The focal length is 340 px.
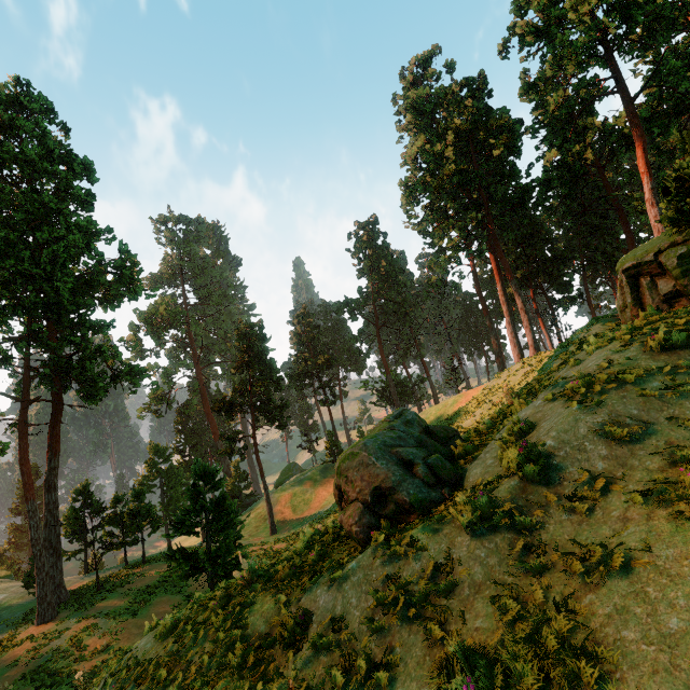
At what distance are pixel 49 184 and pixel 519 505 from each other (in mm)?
44526

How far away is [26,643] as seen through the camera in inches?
781

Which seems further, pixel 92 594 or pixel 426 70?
pixel 426 70

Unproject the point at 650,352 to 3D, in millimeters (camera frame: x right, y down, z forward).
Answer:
(6378, 146, 7199)

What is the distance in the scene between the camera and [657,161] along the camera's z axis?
27453 mm

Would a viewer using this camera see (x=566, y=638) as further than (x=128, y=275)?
No

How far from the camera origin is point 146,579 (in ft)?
82.1

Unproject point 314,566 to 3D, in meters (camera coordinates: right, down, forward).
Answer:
(-0.74, 5.32, 8.28)

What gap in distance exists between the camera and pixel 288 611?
6.98 m

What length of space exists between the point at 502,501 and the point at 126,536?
37.4m

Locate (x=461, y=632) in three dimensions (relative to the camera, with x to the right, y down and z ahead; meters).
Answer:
(1.54, 3.79, 4.55)

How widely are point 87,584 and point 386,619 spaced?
33987 millimetres

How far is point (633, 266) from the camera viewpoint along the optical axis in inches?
472

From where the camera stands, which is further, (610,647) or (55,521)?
(55,521)

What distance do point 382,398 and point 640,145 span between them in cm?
4482

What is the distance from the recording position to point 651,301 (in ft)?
38.4

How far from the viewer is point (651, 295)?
1172 centimetres

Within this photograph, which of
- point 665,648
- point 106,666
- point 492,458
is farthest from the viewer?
point 106,666

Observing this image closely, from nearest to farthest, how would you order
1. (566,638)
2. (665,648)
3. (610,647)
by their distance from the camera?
(665,648) → (610,647) → (566,638)

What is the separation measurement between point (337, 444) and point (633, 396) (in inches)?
1720

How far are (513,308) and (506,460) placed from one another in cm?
4377

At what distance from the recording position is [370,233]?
58969mm

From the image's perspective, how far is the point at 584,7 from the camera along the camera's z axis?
19.5 meters
